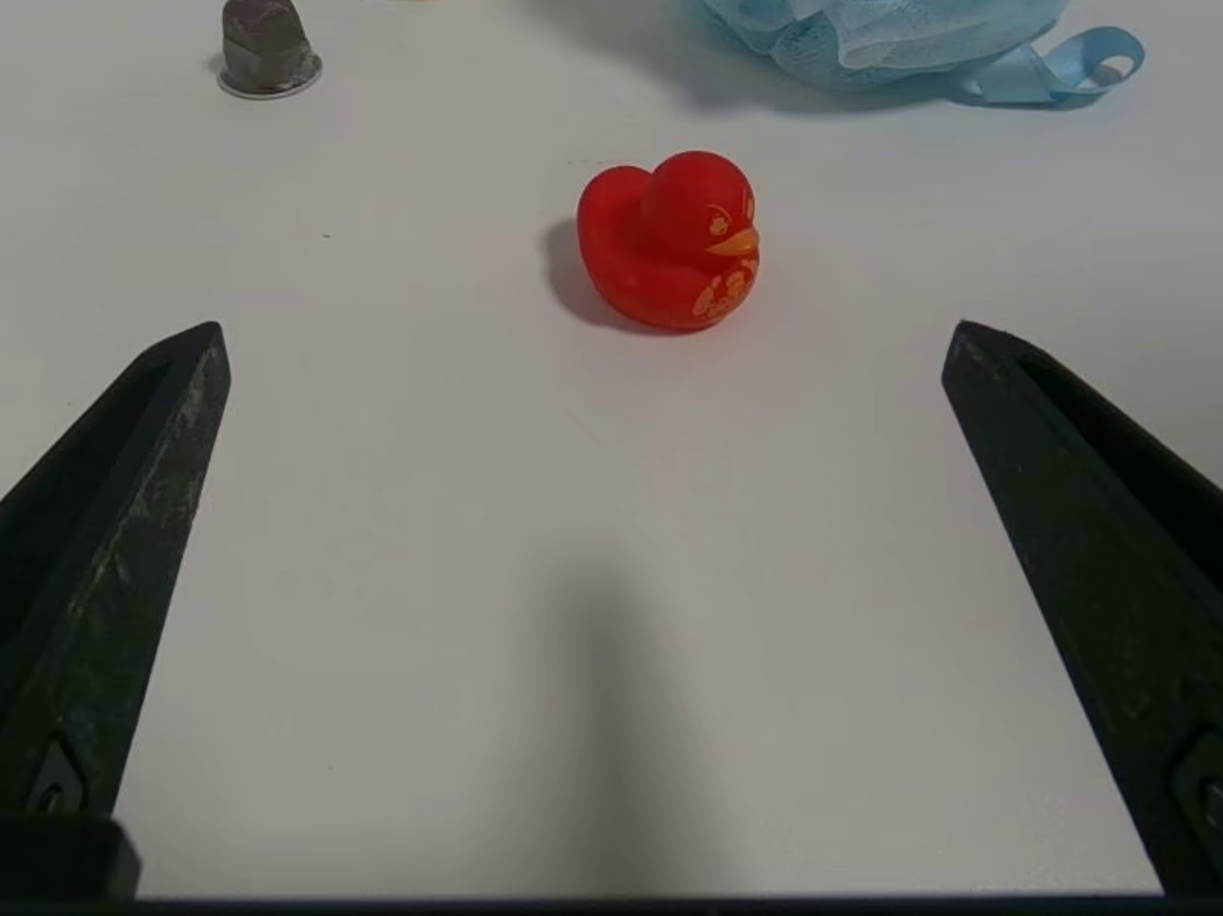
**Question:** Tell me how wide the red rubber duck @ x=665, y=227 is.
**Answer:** I'd say 4.3 cm.

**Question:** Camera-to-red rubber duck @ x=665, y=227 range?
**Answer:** Its depth is about 23.4 cm.

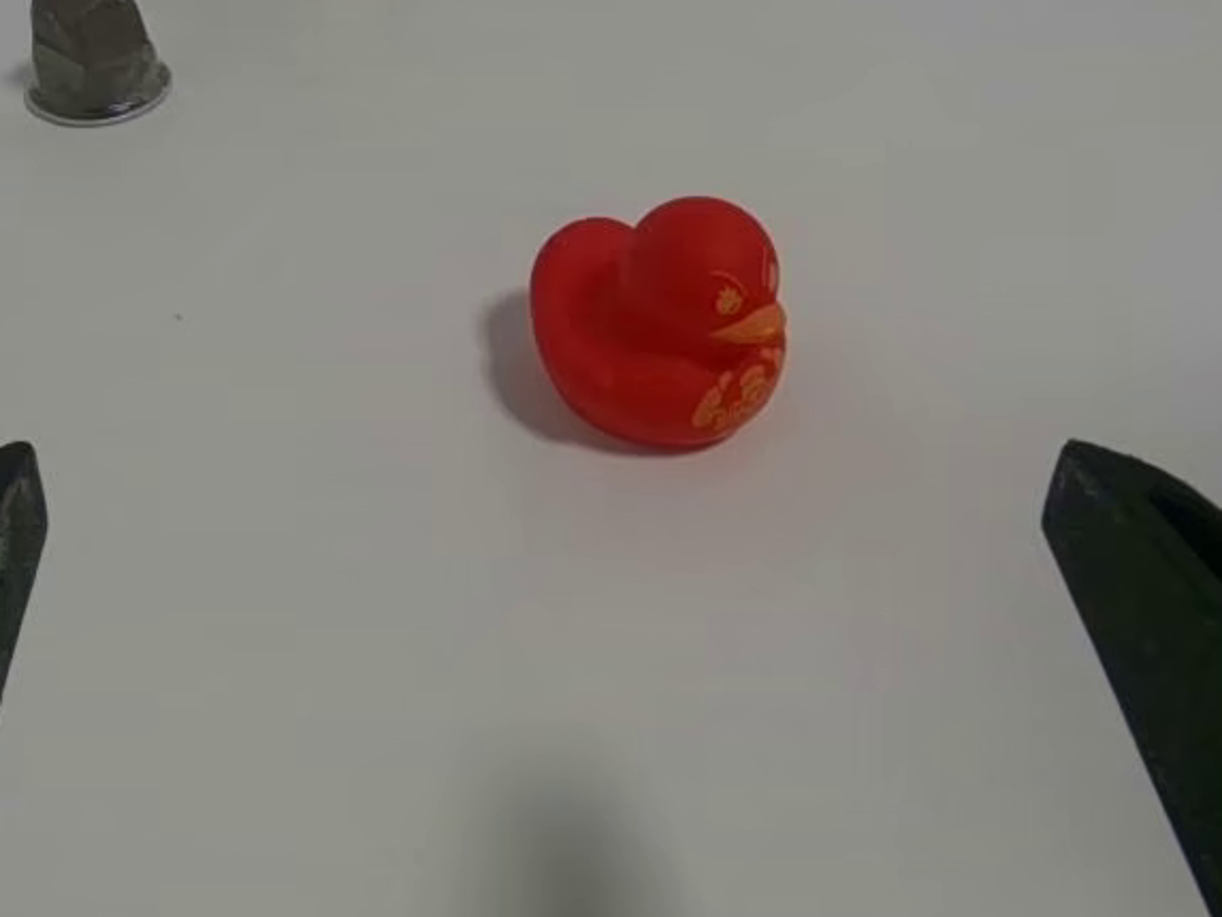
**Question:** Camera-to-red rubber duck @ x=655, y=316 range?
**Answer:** Its depth is about 23.4 cm.

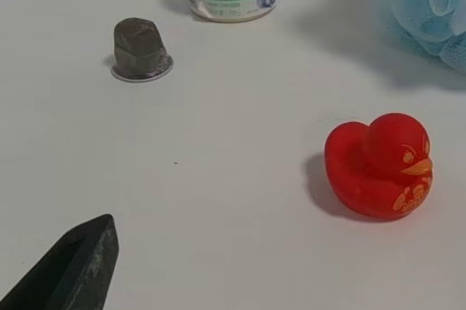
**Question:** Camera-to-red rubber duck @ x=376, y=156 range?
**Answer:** Its depth is about 23.4 cm.

